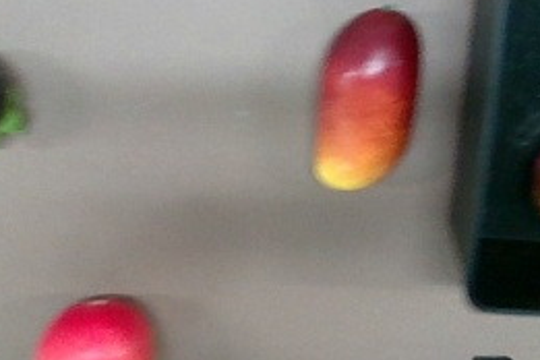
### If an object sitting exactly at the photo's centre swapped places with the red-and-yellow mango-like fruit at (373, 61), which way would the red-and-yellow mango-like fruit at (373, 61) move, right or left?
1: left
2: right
1

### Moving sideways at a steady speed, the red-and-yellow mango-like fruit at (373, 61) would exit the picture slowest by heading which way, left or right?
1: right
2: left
2

